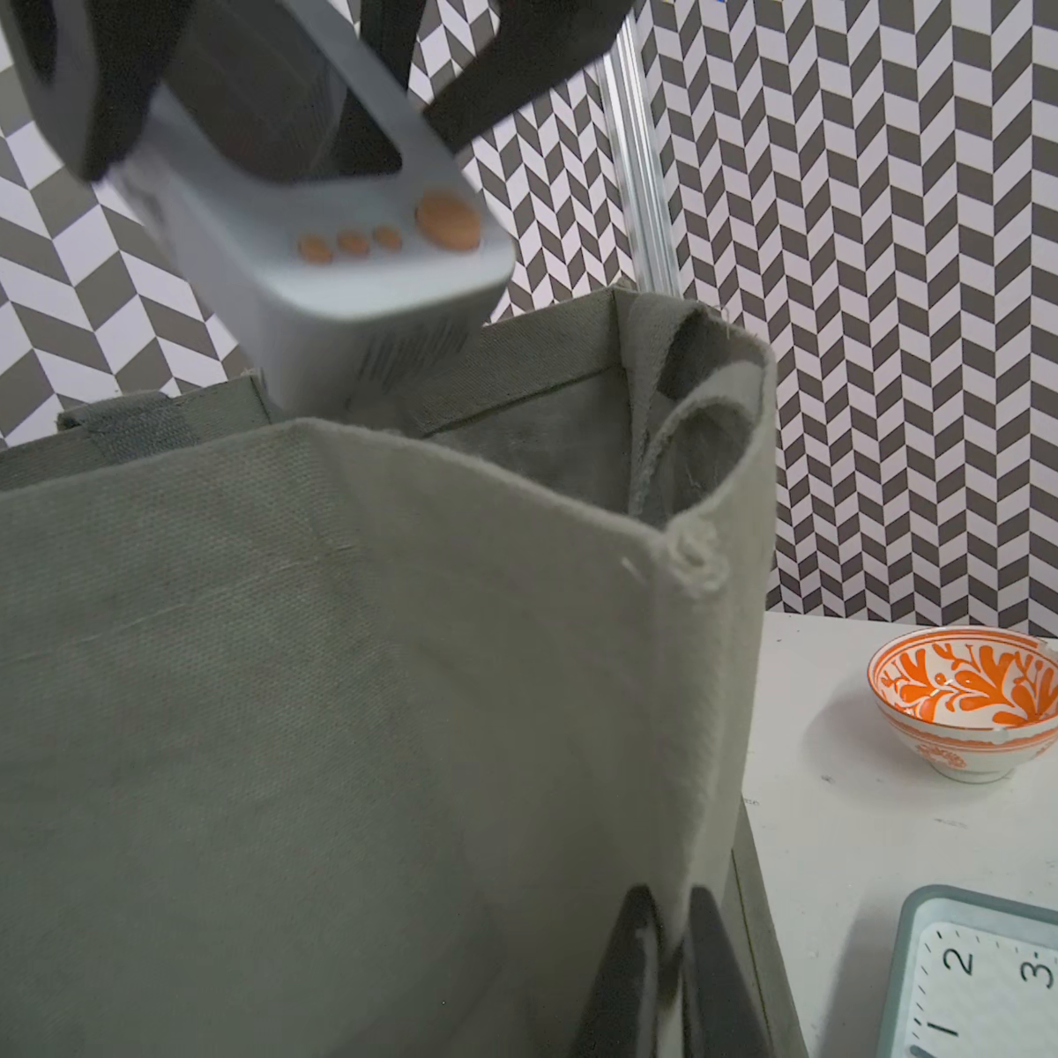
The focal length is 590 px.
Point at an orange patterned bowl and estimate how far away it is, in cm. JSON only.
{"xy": [977, 692], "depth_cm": 38.7}
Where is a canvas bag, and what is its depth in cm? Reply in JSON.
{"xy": [236, 740], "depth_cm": 13.1}
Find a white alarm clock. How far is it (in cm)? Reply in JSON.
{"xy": [1012, 979], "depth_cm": 22.9}
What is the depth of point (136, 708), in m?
0.118
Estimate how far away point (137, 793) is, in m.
0.125
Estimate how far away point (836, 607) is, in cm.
66.7
